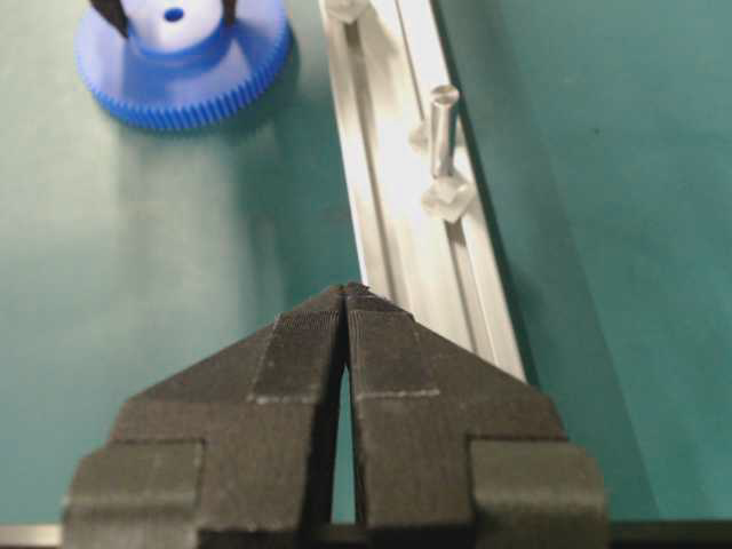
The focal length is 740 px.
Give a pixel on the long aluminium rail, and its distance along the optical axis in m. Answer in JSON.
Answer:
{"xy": [378, 217], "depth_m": 0.357}

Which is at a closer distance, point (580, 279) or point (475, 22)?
point (580, 279)

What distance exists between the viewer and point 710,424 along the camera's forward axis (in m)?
0.312

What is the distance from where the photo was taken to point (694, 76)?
1.295ft

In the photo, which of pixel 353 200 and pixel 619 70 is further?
pixel 619 70

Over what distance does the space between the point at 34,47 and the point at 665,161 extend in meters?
0.368

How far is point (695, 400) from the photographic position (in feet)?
1.039

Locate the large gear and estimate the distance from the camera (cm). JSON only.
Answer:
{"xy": [183, 81], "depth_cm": 40.4}

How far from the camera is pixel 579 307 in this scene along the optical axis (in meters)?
0.341

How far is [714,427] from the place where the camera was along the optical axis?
0.311 metres

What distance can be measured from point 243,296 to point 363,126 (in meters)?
0.105

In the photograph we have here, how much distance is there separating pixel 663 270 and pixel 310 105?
7.95 inches

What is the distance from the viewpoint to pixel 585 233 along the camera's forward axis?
35.8cm

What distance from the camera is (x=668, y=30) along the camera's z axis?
0.411 m

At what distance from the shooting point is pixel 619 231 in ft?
1.171

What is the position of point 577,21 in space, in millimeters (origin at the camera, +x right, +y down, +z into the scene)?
(122, -149, 419)

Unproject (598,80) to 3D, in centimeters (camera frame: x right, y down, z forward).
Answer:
(12.7, -11.0, 39.9)

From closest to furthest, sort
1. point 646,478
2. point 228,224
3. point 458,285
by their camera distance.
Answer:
point 646,478 < point 458,285 < point 228,224

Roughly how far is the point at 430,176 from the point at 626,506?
6.61 inches
